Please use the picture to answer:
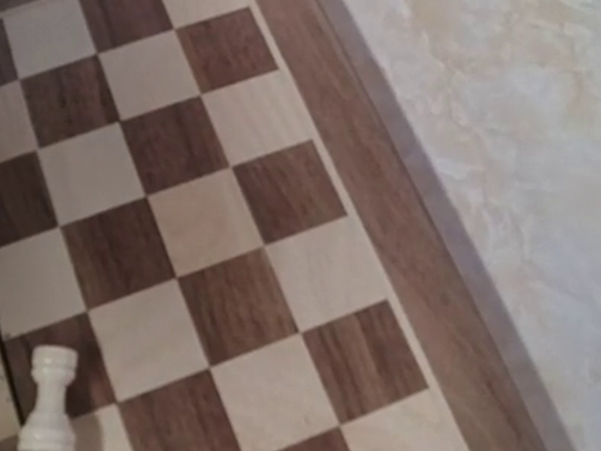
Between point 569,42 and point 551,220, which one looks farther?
point 569,42

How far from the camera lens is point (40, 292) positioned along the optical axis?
23.9 cm

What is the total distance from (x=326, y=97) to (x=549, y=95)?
9.8 centimetres

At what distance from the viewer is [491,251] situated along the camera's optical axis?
27.8 centimetres

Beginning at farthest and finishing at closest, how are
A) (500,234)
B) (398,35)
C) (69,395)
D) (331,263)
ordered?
1. (398,35)
2. (500,234)
3. (331,263)
4. (69,395)

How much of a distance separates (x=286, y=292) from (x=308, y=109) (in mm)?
67

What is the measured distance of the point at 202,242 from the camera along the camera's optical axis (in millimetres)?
249

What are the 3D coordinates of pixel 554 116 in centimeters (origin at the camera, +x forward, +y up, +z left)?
(30.1, 4.3, -10.1)

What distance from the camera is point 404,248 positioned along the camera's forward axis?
25.1cm

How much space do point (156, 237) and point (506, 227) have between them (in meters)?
0.127

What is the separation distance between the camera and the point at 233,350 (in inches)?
9.29

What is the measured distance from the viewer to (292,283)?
9.64 inches

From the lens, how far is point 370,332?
24.0cm

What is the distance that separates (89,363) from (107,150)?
7.3 centimetres

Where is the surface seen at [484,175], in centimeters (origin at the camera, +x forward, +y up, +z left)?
(29.0, 1.9, -6.9)

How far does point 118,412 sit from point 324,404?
2.43 inches

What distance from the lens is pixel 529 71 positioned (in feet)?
1.014

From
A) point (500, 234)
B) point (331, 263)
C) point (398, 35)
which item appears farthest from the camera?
point (398, 35)

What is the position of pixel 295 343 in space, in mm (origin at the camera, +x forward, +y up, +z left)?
(238, -36, 1)

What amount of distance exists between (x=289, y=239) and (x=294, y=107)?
49mm

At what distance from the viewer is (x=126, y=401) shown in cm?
22.8

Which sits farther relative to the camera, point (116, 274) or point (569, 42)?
point (569, 42)

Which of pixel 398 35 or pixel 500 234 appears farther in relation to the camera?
pixel 398 35
